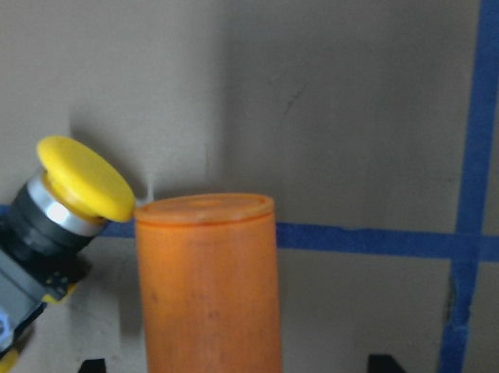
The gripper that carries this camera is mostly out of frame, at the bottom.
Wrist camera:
> Operator question: how far should I jog the arm left/right and up/down to center on the orange cylinder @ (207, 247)? No need to be exact.
10 millimetres to the left, 51 millimetres up
> what move, relative to the hand itself, reaches the yellow button @ (80, 177)
No need to be exact.
49 millimetres to the left, 70 millimetres up, 17 millimetres back
